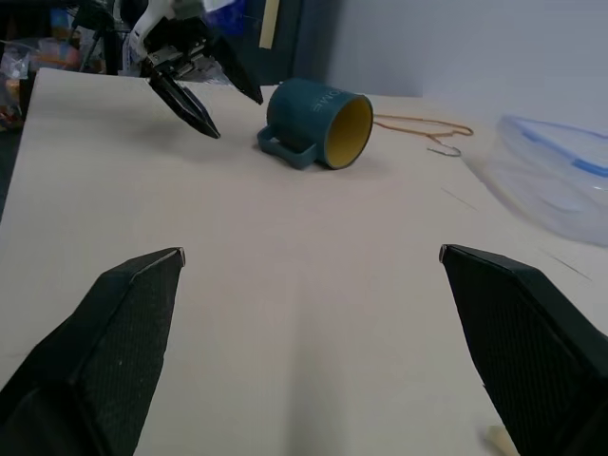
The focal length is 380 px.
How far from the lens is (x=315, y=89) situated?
1.215ft

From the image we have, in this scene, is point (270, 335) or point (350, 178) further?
point (350, 178)

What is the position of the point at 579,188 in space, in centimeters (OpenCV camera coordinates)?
(27.1, -3.8, 35.6)

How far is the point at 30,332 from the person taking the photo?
16.8cm

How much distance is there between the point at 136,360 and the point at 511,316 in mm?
72

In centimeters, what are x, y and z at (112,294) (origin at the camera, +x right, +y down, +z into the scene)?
(-3.4, 1.2, 6.7)

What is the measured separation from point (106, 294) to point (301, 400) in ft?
0.397

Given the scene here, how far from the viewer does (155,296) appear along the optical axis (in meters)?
0.082

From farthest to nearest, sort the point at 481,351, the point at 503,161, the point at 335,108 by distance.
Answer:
1. the point at 503,161
2. the point at 335,108
3. the point at 481,351

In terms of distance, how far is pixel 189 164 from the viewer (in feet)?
1.172

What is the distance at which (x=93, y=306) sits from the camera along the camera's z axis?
0.210 ft

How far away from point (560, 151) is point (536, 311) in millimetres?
382

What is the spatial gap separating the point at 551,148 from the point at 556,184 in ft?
0.123

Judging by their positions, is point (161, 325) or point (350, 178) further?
point (350, 178)

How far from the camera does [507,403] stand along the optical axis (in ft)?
0.237

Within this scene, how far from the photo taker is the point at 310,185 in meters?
0.364

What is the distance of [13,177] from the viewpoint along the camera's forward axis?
284 millimetres

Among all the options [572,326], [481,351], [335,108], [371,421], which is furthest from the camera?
[335,108]

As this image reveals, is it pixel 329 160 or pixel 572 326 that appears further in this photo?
pixel 329 160

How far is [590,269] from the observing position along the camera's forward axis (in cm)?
30.8

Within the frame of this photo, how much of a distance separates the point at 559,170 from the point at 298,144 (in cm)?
26.3

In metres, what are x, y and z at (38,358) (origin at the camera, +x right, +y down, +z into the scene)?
(-0.039, 0.020, 0.055)
